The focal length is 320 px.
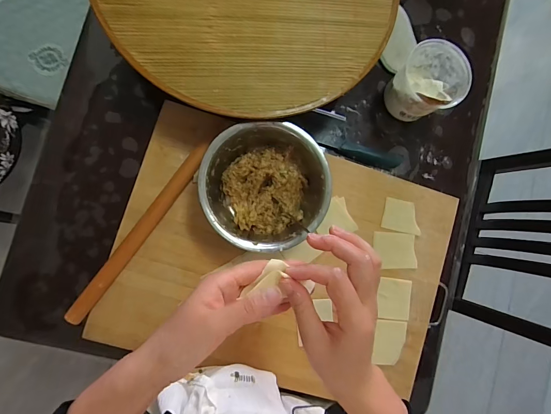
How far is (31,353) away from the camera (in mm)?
1268

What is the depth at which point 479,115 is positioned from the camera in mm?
658

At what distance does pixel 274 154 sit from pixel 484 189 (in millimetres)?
725

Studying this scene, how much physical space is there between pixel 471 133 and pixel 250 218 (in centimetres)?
48.9

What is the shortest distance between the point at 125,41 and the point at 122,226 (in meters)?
0.28

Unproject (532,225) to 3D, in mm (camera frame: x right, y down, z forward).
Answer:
(629, 45, 780)

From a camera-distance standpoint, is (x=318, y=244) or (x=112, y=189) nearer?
(x=318, y=244)

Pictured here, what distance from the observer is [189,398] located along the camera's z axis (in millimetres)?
397

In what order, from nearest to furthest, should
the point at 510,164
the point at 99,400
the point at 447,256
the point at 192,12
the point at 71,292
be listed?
the point at 99,400
the point at 192,12
the point at 71,292
the point at 447,256
the point at 510,164

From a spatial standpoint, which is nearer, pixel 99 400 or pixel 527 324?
pixel 99 400

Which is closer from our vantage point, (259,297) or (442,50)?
(259,297)

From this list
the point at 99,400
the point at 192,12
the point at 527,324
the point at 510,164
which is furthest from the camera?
the point at 510,164

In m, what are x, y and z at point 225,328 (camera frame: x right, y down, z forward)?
(-0.038, 0.092, 0.243)

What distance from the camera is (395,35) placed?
2.038ft

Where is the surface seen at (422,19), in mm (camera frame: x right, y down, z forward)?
(294, -375, 641)

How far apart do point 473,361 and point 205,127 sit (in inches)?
68.10

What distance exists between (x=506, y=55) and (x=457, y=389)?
1.90 metres

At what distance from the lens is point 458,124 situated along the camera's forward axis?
64.9 centimetres

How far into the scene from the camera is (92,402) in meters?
0.24

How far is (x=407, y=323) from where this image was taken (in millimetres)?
585

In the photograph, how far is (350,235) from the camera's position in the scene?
27.6 centimetres

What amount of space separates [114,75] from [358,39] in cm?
41.6

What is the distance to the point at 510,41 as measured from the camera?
6.228 ft
